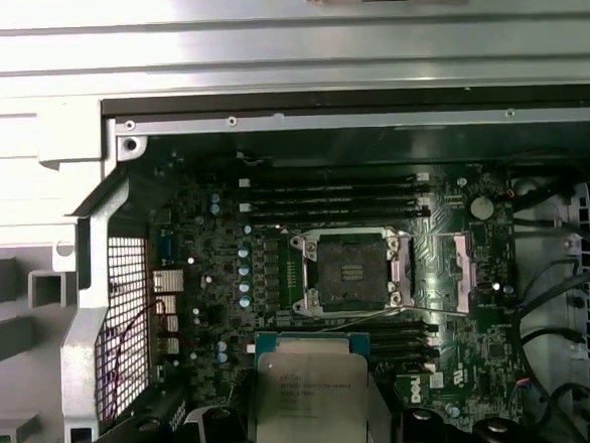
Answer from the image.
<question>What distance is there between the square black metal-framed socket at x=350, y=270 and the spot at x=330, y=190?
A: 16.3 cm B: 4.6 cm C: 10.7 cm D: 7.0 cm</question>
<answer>D</answer>
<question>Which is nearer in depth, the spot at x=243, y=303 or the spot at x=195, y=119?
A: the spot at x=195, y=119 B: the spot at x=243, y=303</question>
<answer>A</answer>
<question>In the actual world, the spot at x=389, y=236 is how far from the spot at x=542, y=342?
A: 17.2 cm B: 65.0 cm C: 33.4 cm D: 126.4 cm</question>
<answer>A</answer>
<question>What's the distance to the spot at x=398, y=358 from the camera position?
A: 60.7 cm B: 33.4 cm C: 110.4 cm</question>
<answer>B</answer>
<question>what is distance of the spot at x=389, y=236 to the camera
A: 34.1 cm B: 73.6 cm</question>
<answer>A</answer>
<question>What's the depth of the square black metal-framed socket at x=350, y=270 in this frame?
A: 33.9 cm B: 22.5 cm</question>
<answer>A</answer>
